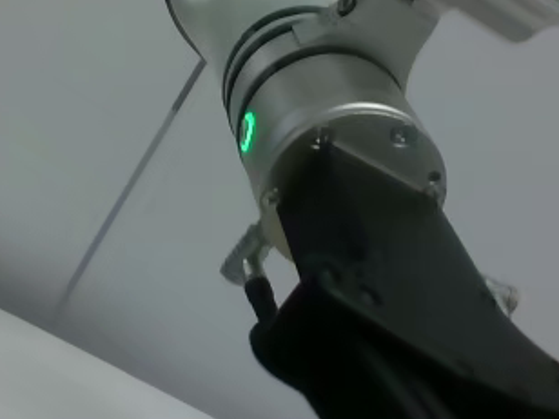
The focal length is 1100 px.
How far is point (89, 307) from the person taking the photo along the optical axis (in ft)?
2.60

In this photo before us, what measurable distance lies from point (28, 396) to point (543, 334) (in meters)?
0.39

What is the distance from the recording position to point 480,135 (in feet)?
2.59

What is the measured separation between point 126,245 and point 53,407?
6.47 inches

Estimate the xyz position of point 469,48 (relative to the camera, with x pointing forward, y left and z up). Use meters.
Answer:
(0.774, -0.134, 0.114)

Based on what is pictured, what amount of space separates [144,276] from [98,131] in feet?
0.36

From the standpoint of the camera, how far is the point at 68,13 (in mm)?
737

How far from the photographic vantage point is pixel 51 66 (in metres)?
0.74

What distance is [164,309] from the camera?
31.41 inches

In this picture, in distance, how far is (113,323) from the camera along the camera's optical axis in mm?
797

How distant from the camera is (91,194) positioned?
2.523ft

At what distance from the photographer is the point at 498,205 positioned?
803 millimetres

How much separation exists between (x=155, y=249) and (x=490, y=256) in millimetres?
245

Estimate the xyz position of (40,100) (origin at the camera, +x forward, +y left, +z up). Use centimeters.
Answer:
(75.0, 16.4, 7.5)

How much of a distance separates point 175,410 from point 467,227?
0.25 m

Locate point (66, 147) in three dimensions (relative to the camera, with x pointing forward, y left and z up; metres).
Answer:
(0.759, 0.148, 0.043)

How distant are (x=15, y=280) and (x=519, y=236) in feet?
1.20

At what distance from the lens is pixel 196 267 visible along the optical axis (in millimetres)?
793
